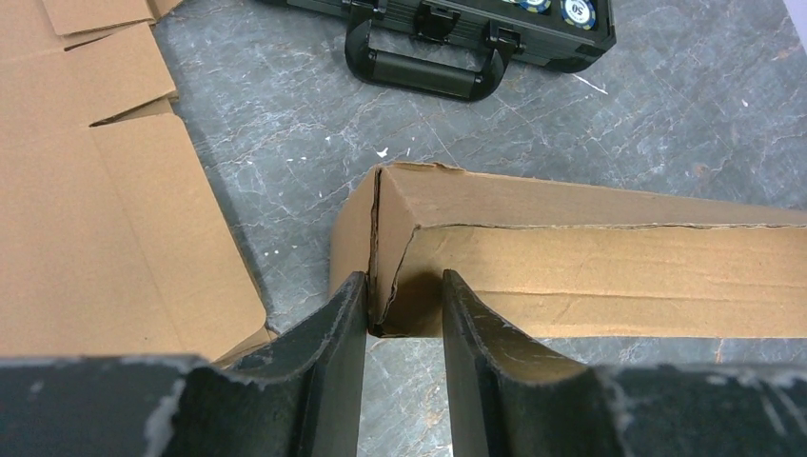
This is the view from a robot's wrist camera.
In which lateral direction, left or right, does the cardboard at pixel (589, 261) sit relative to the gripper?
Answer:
Should be right.
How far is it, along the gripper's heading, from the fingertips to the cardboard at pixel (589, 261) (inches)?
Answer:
Close to 0.5 inches.
